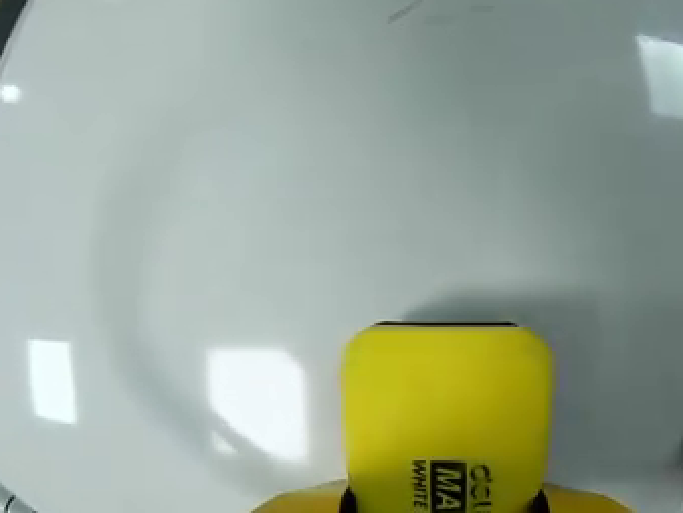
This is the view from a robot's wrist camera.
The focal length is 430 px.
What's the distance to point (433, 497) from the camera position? Maybe 8.4 cm.
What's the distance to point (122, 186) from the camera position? Maybe 17.5 cm.
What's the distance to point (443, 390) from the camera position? Maybe 8.6 cm.
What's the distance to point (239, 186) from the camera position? Maybe 15.8 cm.
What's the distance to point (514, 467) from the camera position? Maybe 8.0 cm.
